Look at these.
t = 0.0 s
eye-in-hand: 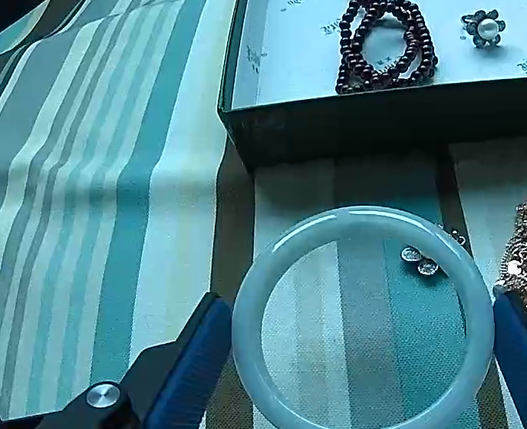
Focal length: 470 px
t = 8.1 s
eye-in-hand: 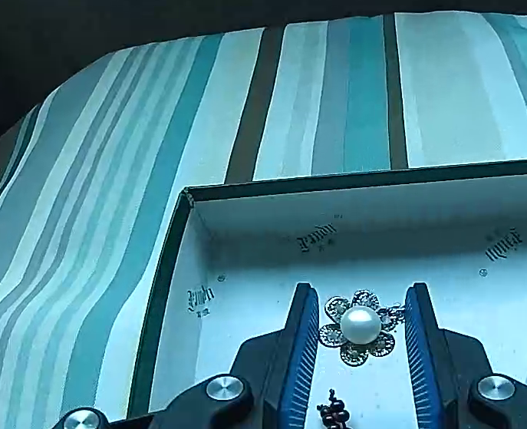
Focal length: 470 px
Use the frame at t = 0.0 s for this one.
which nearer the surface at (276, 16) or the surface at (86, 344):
The surface at (86, 344)
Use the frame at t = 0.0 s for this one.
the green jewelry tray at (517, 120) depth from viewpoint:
17.0 centimetres
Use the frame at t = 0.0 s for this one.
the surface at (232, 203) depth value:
19.8 centimetres
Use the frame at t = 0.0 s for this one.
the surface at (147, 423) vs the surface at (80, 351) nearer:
The surface at (147, 423)
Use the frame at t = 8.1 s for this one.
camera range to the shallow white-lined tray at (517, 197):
16.3 centimetres
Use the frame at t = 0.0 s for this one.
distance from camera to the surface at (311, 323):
16.2 centimetres
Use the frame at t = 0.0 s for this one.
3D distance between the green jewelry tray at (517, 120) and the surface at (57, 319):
21.3 centimetres
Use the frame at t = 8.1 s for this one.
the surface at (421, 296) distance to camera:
10.9 centimetres
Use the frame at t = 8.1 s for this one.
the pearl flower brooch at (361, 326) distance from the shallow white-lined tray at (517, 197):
7.9 centimetres
